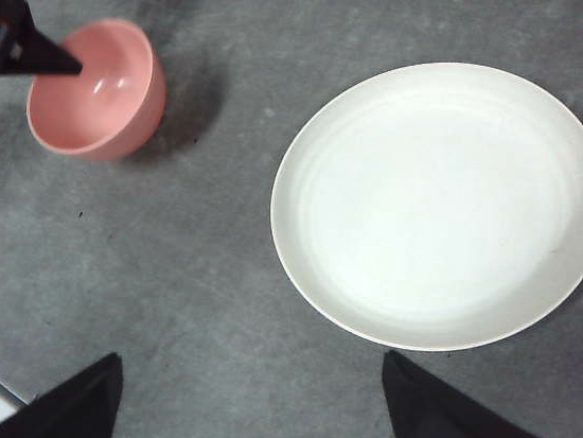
> Would a gripper entering from the left border of the photo reach the red bowl at x=101, y=89 sooner than one entering from the right border?
(A) yes
(B) no
(A) yes
> With pixel columns counted from the left edge, is the red bowl at x=101, y=89's column minus the centre column positive or negative?
(A) negative
(B) positive
(A) negative
